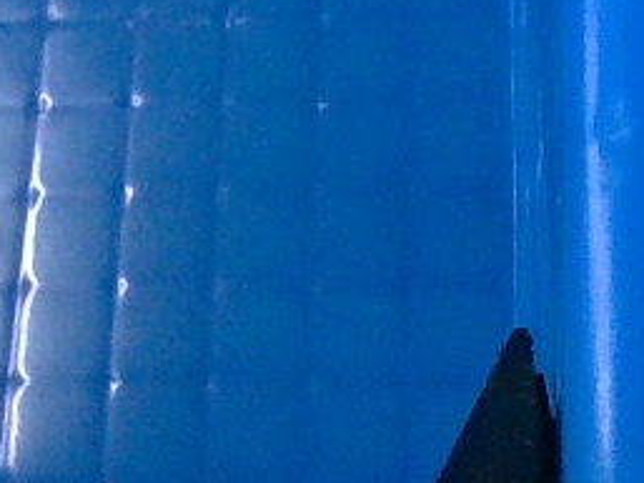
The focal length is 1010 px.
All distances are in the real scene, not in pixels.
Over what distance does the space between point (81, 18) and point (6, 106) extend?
26 millimetres

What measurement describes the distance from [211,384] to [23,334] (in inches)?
1.69

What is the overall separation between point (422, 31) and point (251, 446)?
0.099m

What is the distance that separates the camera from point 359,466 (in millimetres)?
221

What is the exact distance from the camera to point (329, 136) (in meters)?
0.232

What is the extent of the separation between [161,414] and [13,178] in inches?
2.50

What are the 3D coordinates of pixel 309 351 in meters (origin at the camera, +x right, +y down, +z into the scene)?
(-0.002, 0.023, 0.226)

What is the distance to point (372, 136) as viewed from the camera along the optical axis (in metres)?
0.230

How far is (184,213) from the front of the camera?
0.770 ft

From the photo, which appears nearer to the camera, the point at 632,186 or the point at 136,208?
the point at 632,186

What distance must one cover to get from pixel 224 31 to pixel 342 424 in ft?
0.306

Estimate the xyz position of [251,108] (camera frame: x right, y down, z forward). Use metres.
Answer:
(-0.015, -0.031, 0.236)

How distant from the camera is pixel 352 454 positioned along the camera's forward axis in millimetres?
221

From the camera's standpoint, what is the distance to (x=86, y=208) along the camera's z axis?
0.785ft

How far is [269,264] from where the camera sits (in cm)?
23.0

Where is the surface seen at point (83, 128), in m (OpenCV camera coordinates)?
(-0.053, -0.026, 0.242)

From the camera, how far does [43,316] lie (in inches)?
9.36

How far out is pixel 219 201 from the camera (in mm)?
234

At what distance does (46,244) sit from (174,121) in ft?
0.126

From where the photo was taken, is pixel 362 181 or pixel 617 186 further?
pixel 362 181

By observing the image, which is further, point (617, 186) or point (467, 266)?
point (467, 266)
